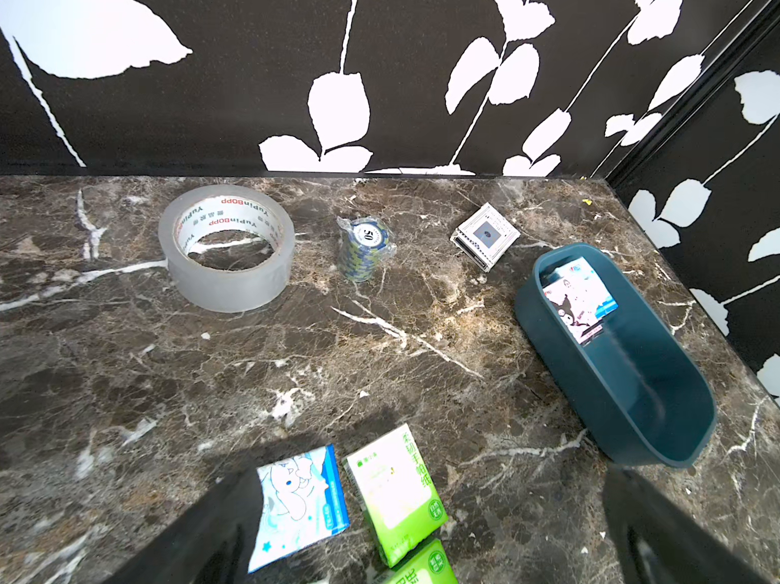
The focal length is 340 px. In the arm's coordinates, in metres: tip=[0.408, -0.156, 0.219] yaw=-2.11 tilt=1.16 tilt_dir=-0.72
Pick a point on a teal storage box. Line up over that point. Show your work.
Teal storage box: at (628, 378)
Spot straight below the gripper: (336, 537)
Offset right in the image ≈ 0.355 m
Offset up in the image ≈ 0.175 m
Image right, in the arm's axes = (cos(yaw), sin(yaw)) = (cos(-2.11), sin(-2.11)) = (-0.513, -0.858)
Image up, in the arm's axes = (-sin(yaw), cos(yaw)) = (0.858, -0.513)
Move = offset right × image right + offset up × image up = 0.355 × (-0.513, -0.858) + 0.175 × (0.858, -0.513) = (-0.032, -0.394) m
Target = tip + move = (0.408, -0.156) + (-0.032, -0.394) = (0.376, -0.550) m
Distance to move = √((-0.032)² + (-0.394)²) = 0.395 m
Lined up before moving (within 0.02 m)? 0.395 ≥ 0.02, so no
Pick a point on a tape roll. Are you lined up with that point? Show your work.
Tape roll: at (211, 208)
Spot straight below the gripper: (336, 537)
Offset right in the image ≈ -0.153 m
Offset up in the image ≈ 0.224 m
Image right, in the arm's axes = (cos(yaw), sin(yaw)) = (cos(-2.11), sin(-2.11)) = (-0.513, -0.858)
Image up, in the arm's axes = (-sin(yaw), cos(yaw)) = (0.858, -0.513)
Move = offset right × image right + offset up × image up = -0.153 × (-0.513, -0.858) + 0.224 × (0.858, -0.513) = (0.271, 0.016) m
Target = tip + move = (0.408, -0.156) + (0.271, 0.016) = (0.679, -0.140) m
Distance to move = √(0.271² + 0.016²) = 0.271 m
Lined up (within 0.02 m)? 0.271 ≥ 0.02, so no
